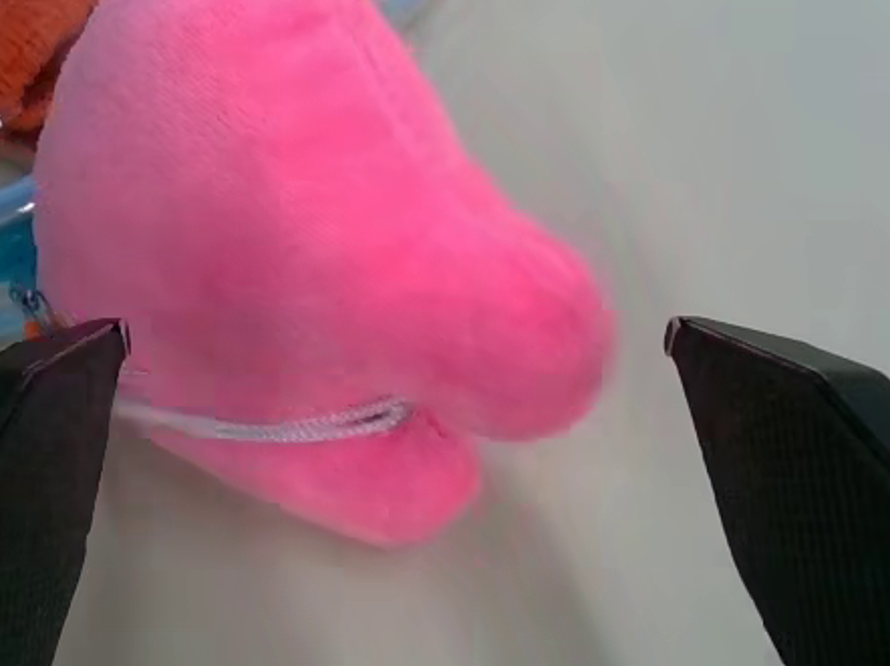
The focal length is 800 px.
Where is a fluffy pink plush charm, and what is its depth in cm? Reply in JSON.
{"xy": [266, 196], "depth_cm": 10.3}
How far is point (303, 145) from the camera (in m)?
0.103
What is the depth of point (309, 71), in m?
0.104
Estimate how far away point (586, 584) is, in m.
0.140
